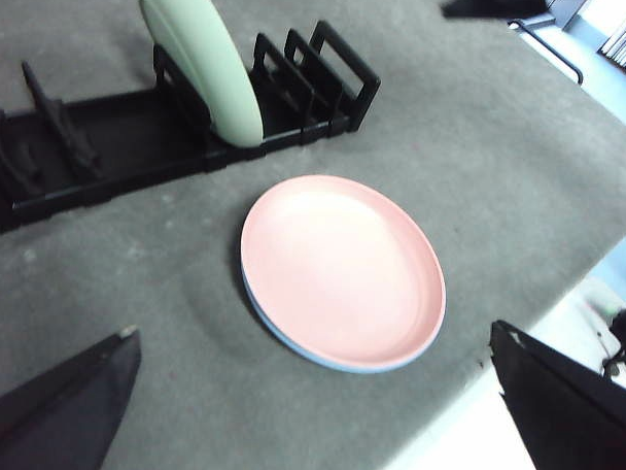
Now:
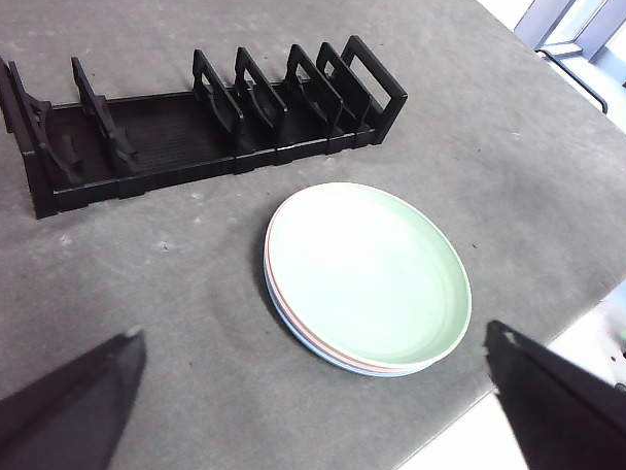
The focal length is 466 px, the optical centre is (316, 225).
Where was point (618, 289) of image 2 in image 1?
[601, 262]
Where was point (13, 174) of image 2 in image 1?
out of view
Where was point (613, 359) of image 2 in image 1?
[599, 334]
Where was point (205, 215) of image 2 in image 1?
[177, 218]
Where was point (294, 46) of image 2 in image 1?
[260, 36]
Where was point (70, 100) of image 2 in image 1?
[25, 106]
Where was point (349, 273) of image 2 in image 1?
[331, 268]
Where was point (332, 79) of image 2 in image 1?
[302, 68]
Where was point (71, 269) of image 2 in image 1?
[38, 285]
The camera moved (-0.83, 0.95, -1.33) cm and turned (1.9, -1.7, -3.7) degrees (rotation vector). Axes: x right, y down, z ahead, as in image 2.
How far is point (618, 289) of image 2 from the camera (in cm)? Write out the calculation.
Match in image 1: (601, 262)
Lens distortion: small
Corrected for the turn = (601, 262) rotated by (-1.9, 1.7, 3.7) degrees = (618, 298)
Shift in y = 298 - 289 = 9 px, too small to triangulate
Estimated depth ≈ 59.5 cm
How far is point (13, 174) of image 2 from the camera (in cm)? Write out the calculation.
Match in image 1: out of view, so can't triangulate
Estimated depth ≈ 41.9 cm
